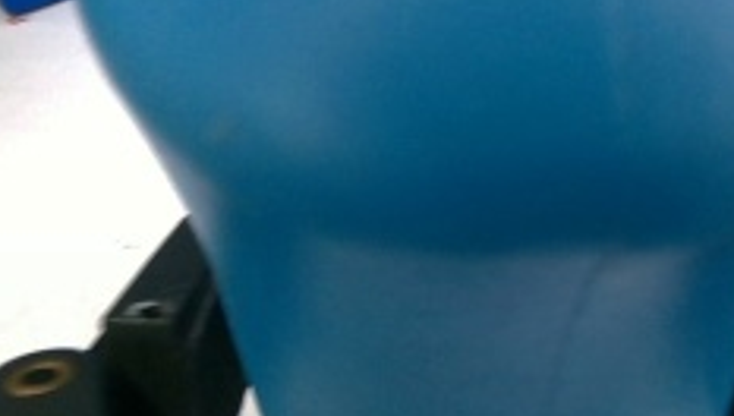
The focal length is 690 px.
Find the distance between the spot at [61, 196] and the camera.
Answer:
273 mm
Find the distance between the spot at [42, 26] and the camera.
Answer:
383 mm
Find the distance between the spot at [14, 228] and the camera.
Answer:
260 mm
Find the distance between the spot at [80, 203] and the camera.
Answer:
268 mm
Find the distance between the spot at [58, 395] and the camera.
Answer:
64 mm
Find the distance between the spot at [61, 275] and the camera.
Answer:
241 mm
